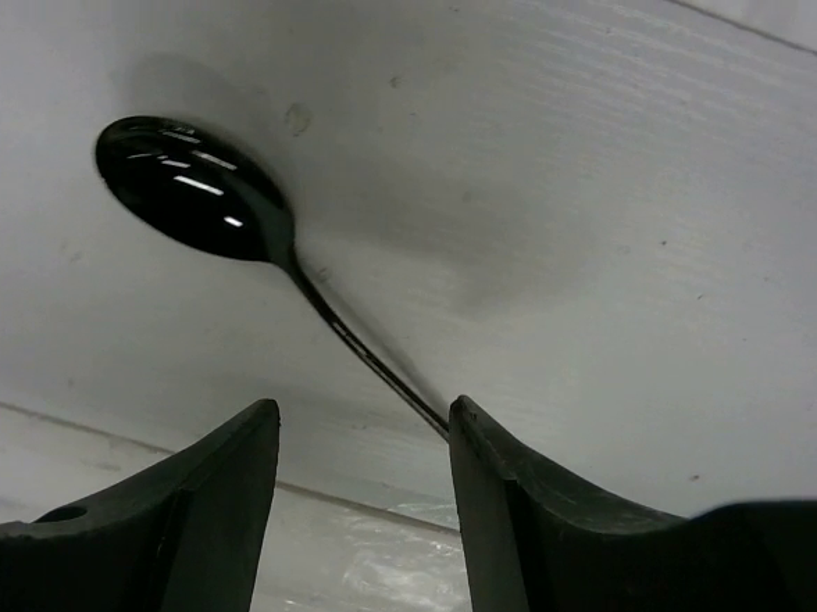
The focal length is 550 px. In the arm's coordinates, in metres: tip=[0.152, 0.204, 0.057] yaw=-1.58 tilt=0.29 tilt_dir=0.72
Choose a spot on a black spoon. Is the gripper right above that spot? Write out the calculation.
Black spoon: at (189, 183)
Where the gripper would land: (386, 331)
Error right in the image ≈ -0.046 m
Error up in the image ≈ 0.055 m
Image right, in the arm's axes = (cos(yaw), sin(yaw)) = (cos(-1.58), sin(-1.58)) = (-0.009, -1.000)
Image up, in the arm's axes = (-sin(yaw), cos(yaw)) = (1.000, -0.009)
Move = error right × image right + error up × image up = -0.046 × (-0.009, -1.000) + 0.055 × (1.000, -0.009) = (0.055, 0.046) m
Goal = tip + move = (0.152, 0.204) + (0.055, 0.046) = (0.207, 0.250) m
Distance to move = √(0.055² + 0.046²) = 0.072 m
Lined up (within 0.02 m)? 0.072 ≥ 0.02, so no
